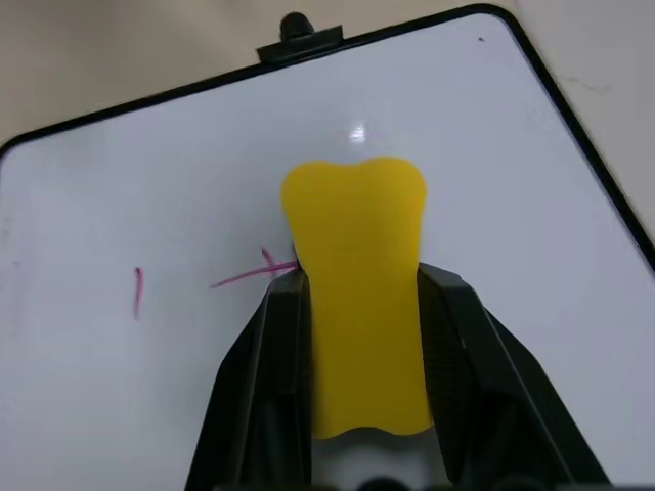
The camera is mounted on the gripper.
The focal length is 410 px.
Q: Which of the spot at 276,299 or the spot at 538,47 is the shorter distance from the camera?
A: The spot at 276,299, by the look of it.
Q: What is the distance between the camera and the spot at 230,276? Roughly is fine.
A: The camera is 13 centimetres from the spot at 230,276.
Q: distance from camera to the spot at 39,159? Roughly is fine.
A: It's roughly 15 centimetres from the lens.
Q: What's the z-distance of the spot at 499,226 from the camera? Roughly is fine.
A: It's roughly 12 centimetres from the lens.
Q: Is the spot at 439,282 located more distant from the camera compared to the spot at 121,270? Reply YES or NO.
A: NO
